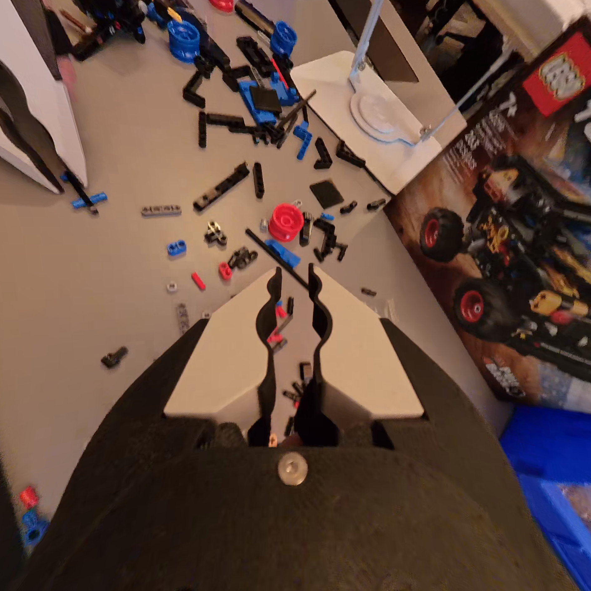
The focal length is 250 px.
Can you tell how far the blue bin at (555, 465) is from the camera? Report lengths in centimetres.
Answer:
About 21.2 centimetres.
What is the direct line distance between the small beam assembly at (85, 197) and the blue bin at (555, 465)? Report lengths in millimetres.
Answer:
It's about 435 millimetres.
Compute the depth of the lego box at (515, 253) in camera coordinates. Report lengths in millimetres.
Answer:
Approximately 214 millimetres.
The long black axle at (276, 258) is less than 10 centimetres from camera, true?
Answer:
Nope.
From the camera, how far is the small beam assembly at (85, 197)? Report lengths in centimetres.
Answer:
That's 19.2 centimetres.
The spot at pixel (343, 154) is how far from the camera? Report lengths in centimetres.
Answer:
The spot at pixel (343, 154) sits about 31.1 centimetres away.
